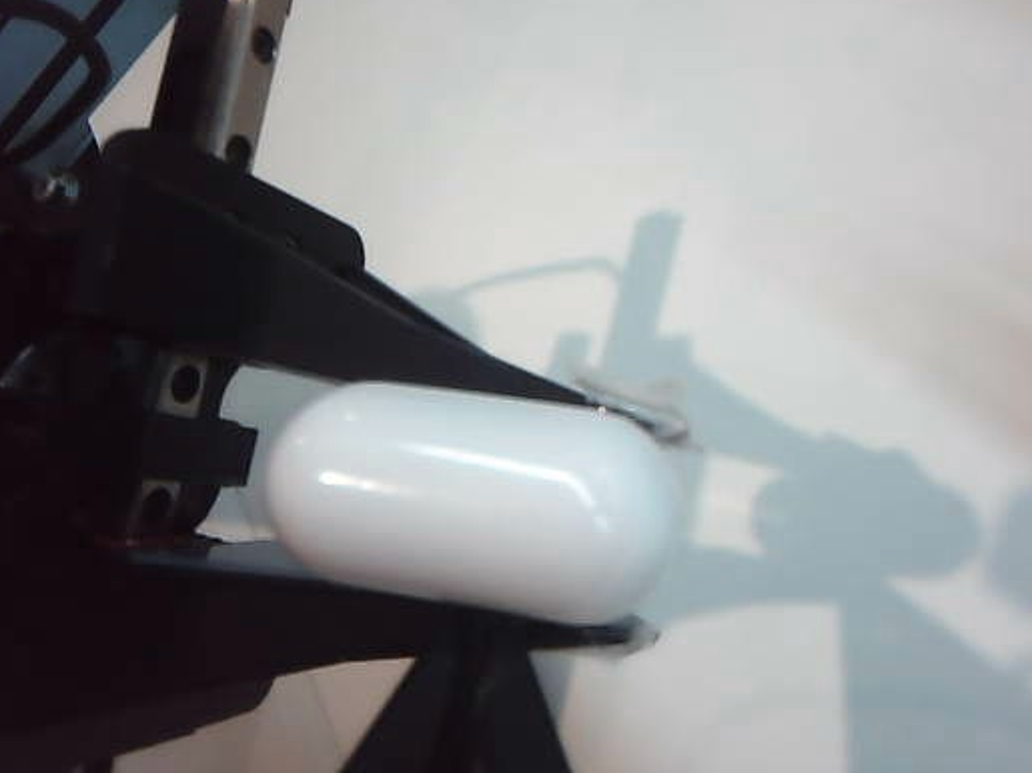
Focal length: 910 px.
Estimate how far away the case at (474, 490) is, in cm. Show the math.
Real size ≈ 2.2 cm
Edge pixels: (454, 602), (491, 397)
Apparent size = √((491 - 454)² + (602 - 397)²) = 208 px
Depth = focal length × real size / apparent size = 910 × 2.2 / 208 = 9.6 cm
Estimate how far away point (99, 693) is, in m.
0.119
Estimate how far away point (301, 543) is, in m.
0.093
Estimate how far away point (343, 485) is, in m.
0.091
